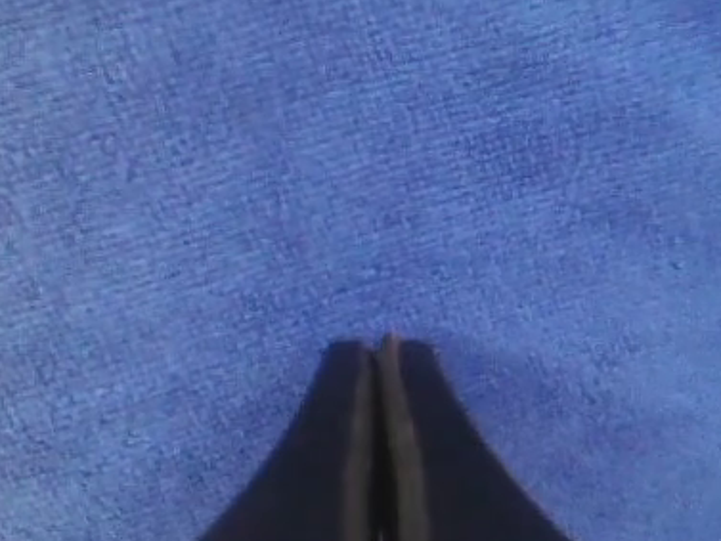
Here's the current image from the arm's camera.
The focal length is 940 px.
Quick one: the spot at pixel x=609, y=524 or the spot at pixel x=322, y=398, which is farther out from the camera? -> The spot at pixel x=609, y=524
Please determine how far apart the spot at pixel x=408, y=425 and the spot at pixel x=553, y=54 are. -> 2 inches
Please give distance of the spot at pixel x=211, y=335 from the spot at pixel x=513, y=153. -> 2 inches
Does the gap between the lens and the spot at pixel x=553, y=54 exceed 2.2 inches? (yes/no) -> Yes
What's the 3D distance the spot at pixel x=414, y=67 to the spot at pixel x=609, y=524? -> 3 inches
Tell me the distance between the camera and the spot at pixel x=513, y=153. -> 5 inches
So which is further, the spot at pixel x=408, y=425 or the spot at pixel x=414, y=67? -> The spot at pixel x=414, y=67
